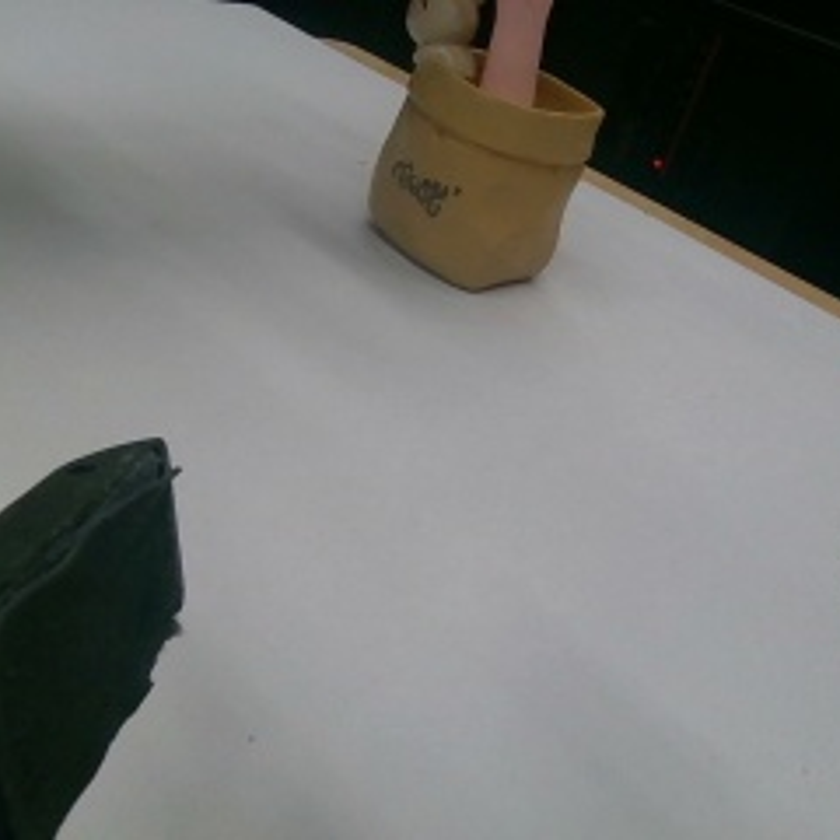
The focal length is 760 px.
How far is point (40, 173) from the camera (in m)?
0.303
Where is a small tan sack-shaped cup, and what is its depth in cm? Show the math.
Pixel: (484, 159)
Edge pixels: (390, 138), (564, 203)
Apparent span = sqrt((564 - 390)**2 + (203 - 138)**2) = 186 px
Physical span ~ 7.6 cm
Depth = focal length * physical span / apparent span = 760 * 7.6 / 186 = 31.1 cm
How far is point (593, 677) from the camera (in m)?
0.175
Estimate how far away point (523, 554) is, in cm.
20.1
